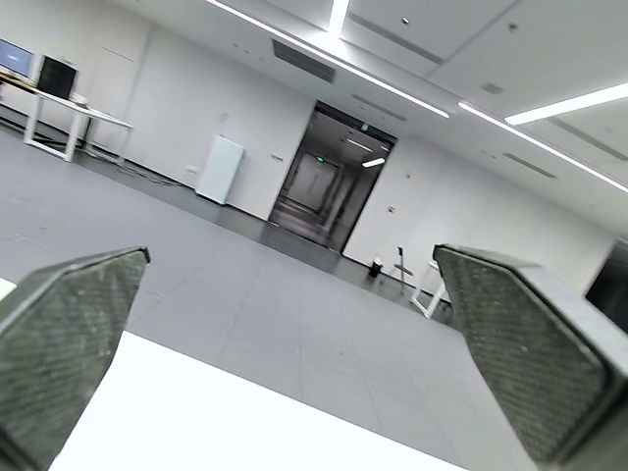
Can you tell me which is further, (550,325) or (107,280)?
(107,280)

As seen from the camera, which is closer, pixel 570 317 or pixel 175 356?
pixel 570 317

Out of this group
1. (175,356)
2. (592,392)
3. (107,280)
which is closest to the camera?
(592,392)

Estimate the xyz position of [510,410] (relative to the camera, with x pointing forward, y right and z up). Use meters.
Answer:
(0.066, 0.045, -0.037)

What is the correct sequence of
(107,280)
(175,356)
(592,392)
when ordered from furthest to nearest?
(175,356) → (107,280) → (592,392)

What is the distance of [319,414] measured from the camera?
0.464m

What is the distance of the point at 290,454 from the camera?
37.7 cm

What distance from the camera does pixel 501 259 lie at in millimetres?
70

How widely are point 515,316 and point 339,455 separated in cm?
43.8

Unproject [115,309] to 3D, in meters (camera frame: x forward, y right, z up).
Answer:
(0.080, -0.052, -0.017)

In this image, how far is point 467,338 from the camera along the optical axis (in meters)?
0.082

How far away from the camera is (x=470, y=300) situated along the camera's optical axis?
7.9 centimetres

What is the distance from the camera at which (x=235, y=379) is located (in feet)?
1.510

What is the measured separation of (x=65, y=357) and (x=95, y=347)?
0.012m

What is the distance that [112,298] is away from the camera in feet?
0.257

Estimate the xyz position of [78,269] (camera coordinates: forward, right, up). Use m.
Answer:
(0.063, -0.049, -0.005)

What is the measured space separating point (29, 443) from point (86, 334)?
2.2cm

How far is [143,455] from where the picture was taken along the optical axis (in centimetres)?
30.2

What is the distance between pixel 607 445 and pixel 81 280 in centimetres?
10.1

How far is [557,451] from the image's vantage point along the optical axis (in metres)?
0.054

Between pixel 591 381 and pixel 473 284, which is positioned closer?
pixel 591 381
